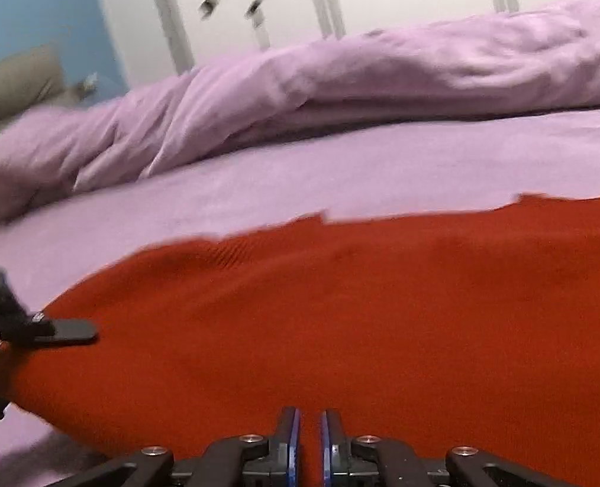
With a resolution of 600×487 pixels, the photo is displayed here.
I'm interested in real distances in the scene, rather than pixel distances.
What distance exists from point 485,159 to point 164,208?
0.416 metres

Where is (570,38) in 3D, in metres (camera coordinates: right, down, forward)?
(0.451, -0.375, 0.596)

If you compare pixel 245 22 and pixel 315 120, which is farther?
pixel 245 22

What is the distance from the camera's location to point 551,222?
0.269 m

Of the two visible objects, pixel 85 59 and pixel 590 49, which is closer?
pixel 590 49

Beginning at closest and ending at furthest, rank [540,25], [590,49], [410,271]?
[410,271], [590,49], [540,25]

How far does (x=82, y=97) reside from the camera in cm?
197.5

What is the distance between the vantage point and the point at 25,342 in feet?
0.658

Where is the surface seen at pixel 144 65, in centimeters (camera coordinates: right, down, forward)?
(-85.8, -102.2, 223.3)

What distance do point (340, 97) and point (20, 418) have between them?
2.087ft

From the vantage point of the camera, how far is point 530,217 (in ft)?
0.937

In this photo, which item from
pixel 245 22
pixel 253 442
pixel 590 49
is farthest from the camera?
pixel 245 22

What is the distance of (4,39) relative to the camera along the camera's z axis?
1.524 metres

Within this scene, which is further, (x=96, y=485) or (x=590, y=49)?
(x=590, y=49)

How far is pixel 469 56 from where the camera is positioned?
61.5cm

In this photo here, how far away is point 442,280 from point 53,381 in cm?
20.8

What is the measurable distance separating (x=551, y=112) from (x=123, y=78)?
91.02 inches

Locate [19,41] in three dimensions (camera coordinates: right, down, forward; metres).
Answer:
(-1.293, -1.008, 1.603)

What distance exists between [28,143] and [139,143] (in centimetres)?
32.9

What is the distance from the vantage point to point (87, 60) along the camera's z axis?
201.7cm

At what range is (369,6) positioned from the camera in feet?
5.875

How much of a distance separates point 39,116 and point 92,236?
689 mm

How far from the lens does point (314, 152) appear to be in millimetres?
640
